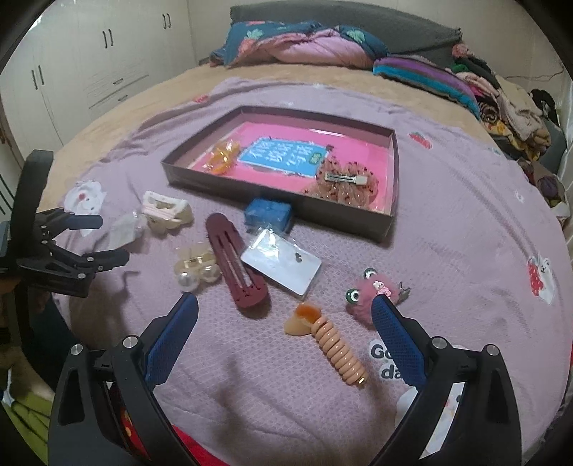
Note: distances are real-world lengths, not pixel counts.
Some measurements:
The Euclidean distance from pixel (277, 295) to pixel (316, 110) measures 41.1cm.
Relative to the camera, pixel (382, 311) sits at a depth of 9.8cm.
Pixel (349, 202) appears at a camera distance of 21.5cm.
